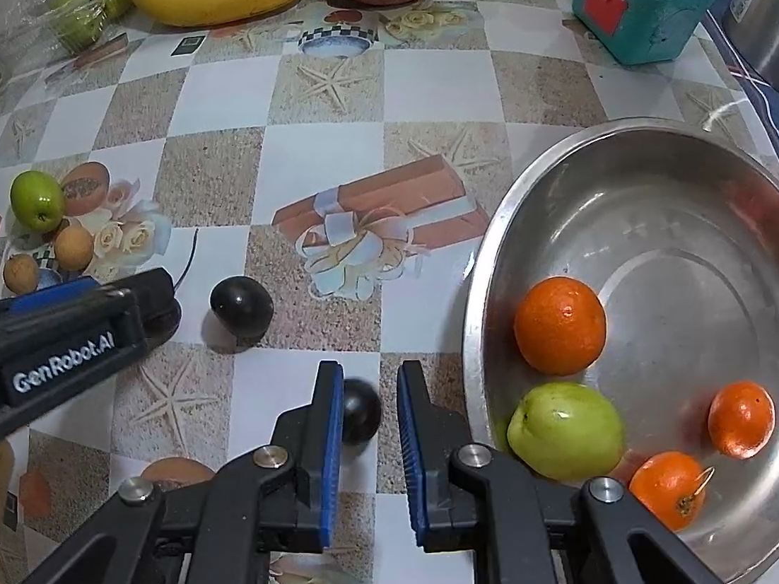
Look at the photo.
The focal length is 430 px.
Suppose the image were accidentally flipped horizontally. Would the small dark fruit located at (242, 305) then show up to the left or right of the green apple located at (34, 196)? Left
In a left-right flipped copy of this picture, which side would the small dark fruit located at (242, 305) be on relative to the green apple, left or right? Left
The steel bowl located at (710, 272) sits toward which compass direction, east or west, if this photo was taken with the camera level and looking south? West
If you stood beside the camera facing the same way as the lens, which side is the steel bowl located at (710, 272) on, left or right? Right
